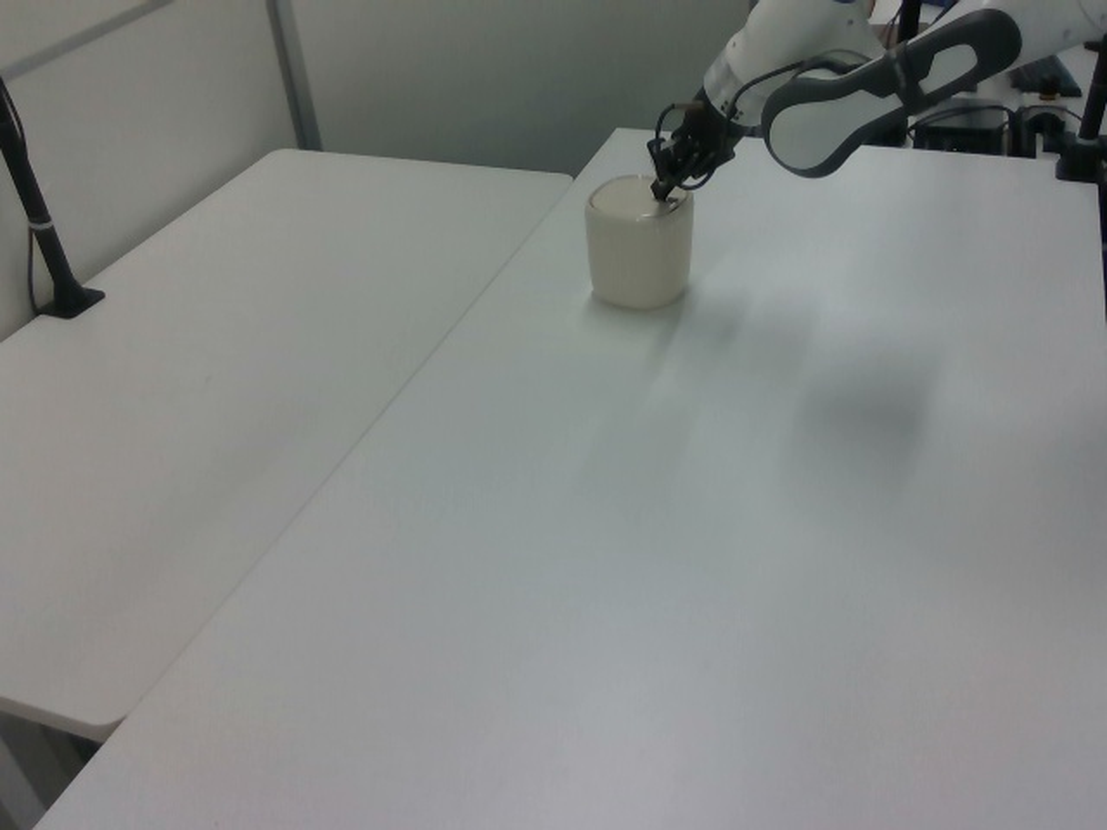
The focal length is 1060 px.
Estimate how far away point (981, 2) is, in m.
0.926
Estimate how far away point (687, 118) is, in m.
1.227
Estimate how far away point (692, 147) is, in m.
1.254
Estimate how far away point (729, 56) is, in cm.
114.4
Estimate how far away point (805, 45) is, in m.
1.081
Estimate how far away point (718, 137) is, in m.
1.210
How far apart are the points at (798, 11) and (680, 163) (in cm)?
26.8
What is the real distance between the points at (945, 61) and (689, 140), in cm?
34.8
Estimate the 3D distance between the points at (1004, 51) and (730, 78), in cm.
30.2
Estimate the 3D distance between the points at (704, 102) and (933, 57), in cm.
30.3
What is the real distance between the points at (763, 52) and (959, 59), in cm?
22.3
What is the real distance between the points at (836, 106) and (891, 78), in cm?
5.7
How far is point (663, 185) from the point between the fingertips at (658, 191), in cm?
2.6
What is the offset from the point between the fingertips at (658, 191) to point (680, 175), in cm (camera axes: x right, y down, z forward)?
2.4, -1.1, -3.8
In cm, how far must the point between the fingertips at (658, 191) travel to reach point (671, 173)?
5.4
